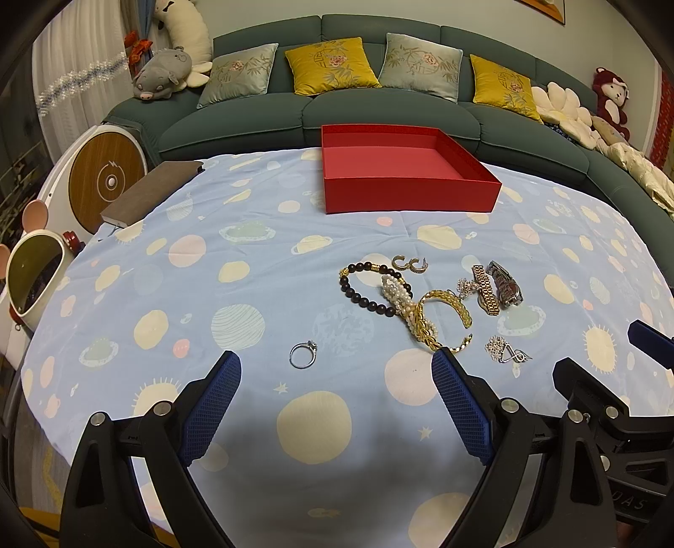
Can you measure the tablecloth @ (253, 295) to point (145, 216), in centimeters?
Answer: approximately 29.8 centimeters
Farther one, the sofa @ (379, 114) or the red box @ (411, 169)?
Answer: the sofa
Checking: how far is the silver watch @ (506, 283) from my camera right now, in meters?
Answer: approximately 0.228 meters
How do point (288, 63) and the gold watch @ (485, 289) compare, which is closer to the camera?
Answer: the gold watch @ (485, 289)
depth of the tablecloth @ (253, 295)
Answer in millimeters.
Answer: approximately 236 millimeters
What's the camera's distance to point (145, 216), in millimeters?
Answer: approximately 345 millimeters
